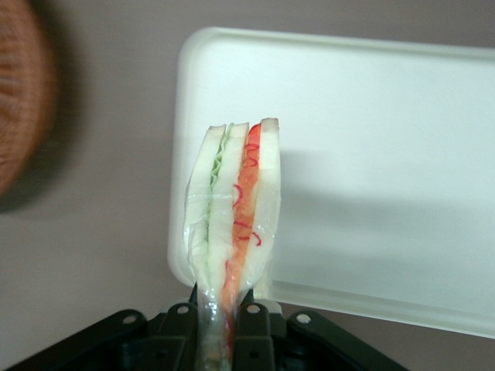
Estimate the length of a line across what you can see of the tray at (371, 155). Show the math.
Real size ≈ 27.0 cm
Edge pixels: (328, 309), (349, 39)
Size in the image = √((349 − 328)² + (309 − 39)²) = 271 px
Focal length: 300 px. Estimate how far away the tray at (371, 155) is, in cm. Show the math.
Distance = focal length × real size ÷ size in the image = 300 × 27.0 ÷ 271 = 29.9 cm
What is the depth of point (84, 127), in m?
0.318
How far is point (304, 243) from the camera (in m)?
0.311
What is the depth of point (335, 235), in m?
0.305
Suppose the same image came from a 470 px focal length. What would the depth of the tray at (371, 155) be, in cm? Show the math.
Distance = focal length × real size ÷ size in the image = 470 × 27.0 ÷ 271 = 46.8 cm
